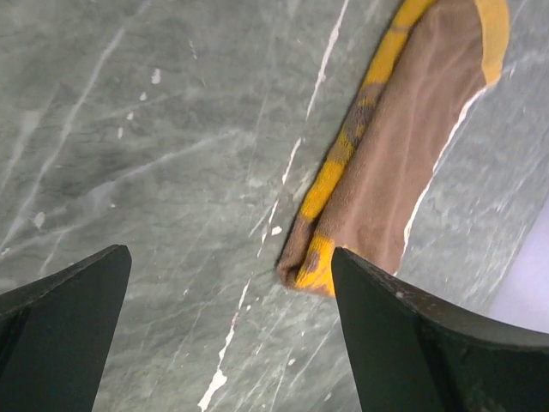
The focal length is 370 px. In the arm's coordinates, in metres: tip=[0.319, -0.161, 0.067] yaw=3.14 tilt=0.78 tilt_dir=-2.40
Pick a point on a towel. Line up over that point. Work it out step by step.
Towel: pixel (436, 66)
Spot straight below the gripper: (164, 204)
Offset right in the image ≈ 0.206 m
Offset up in the image ≈ 0.066 m
Image right, in the arm's axes = (cos(yaw), sin(yaw)) = (cos(3.14), sin(3.14)) = (-1.000, 0.002)
Image up, in the arm's axes = (-sin(yaw), cos(yaw)) = (-0.002, -1.000)
Move = offset right × image right + offset up × image up = 0.206 × (-1.000, 0.002) + 0.066 × (-0.002, -1.000) = (-0.206, -0.066) m
New position = tip + move = (0.319, -0.161) + (-0.206, -0.066) = (0.113, -0.227) m
Length of the move = √((-0.206)² + (-0.066)²) = 0.216 m
Lined up to begin with (within 0.02 m)? 0.216 ≥ 0.02, so no
